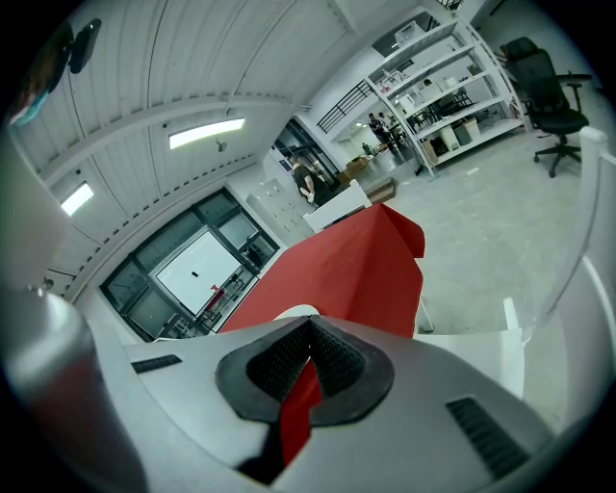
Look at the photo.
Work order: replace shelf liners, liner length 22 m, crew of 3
Question: Report the depth value at the point at [347, 156]. Roughly is fine.
Answer: about 454 cm

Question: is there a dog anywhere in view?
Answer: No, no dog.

Question: How far away from the viewer does the red table near [347, 260] sit? Roughly is fine.
Answer: about 27 cm

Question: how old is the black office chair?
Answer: Can't tell from a photo.

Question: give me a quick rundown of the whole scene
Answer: Fisheye view from a gripper with black fingertips, facing a table-like surface covered in red. Behind it is a bright white room with a person in dark clothes standing at the back and dark-framed windows. There's also a white shelving unit and a black office chair on the right.

Question: is the point at [394, 175] closer than 100 cm to the camera
Return a boolean.
Answer: false

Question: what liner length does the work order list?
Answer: 22 m

